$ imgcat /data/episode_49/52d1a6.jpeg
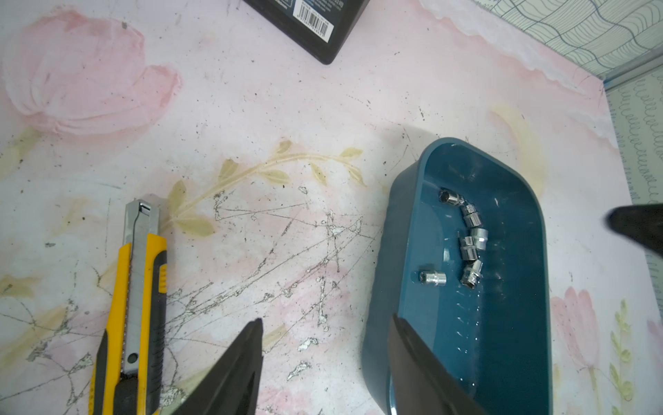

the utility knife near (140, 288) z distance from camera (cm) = 15.9
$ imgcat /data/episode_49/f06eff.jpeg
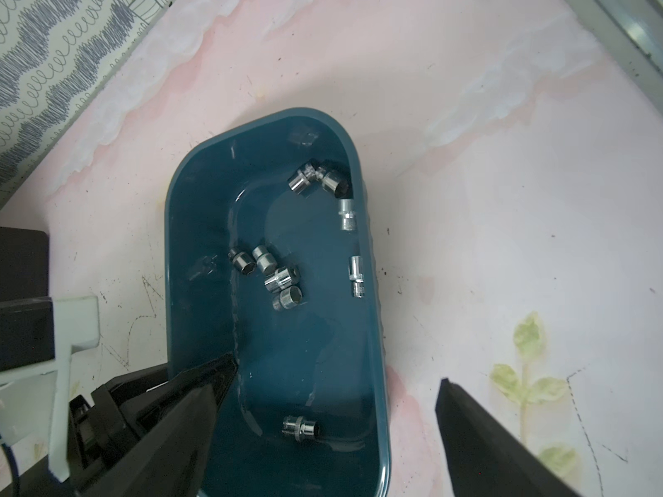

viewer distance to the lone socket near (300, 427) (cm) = 22.6
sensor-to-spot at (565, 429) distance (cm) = 17.8
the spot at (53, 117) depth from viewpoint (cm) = 41.2
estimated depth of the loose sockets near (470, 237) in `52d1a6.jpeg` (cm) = 27.6
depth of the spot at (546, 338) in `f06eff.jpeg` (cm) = 18.4
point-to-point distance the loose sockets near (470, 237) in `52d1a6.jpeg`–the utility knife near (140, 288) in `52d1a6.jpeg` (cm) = 32.1
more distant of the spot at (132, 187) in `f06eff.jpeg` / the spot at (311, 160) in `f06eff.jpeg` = spot at (132, 187) in `f06eff.jpeg`
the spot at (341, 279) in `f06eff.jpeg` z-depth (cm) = 23.6
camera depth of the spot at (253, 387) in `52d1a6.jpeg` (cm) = 8.4
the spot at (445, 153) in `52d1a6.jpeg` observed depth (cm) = 23.5
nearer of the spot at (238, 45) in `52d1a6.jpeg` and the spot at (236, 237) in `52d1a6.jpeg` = spot at (236, 237) in `52d1a6.jpeg`
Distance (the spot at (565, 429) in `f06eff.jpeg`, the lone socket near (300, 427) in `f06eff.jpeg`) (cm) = 17.8
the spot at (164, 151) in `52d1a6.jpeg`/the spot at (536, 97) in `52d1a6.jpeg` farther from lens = spot at (536, 97) in `52d1a6.jpeg`
